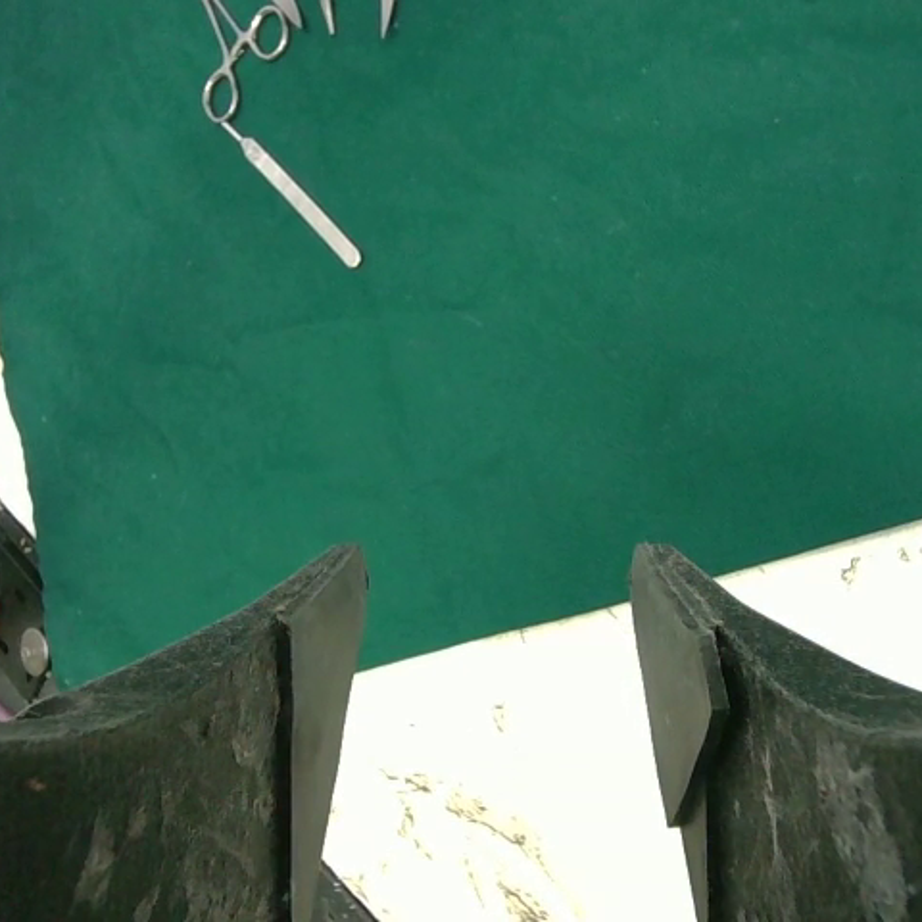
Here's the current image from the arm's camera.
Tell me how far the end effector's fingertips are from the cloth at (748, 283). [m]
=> The distance from the fingertips to the cloth at (748, 283) is 0.156 m.
